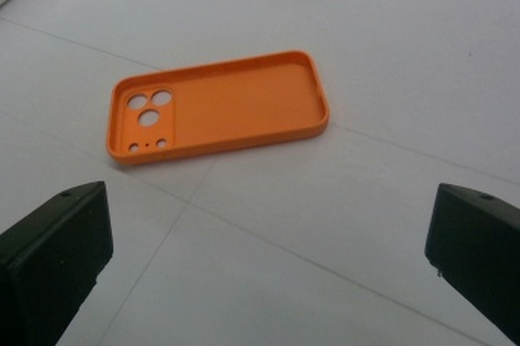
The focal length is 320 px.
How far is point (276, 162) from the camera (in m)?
0.212
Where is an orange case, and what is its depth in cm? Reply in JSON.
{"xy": [248, 102], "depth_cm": 23.7}
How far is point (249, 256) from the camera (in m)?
0.186
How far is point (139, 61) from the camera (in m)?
0.279
